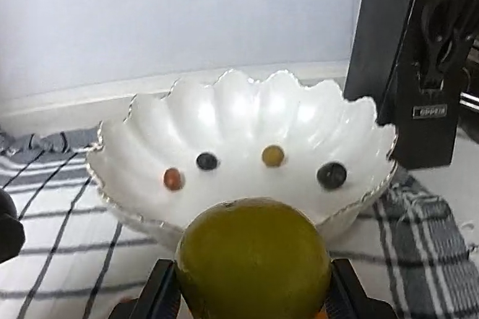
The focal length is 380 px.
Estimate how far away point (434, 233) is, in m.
0.31
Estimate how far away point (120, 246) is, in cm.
32.1
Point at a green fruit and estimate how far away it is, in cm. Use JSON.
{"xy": [253, 277], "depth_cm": 9.9}
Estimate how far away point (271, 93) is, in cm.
45.5
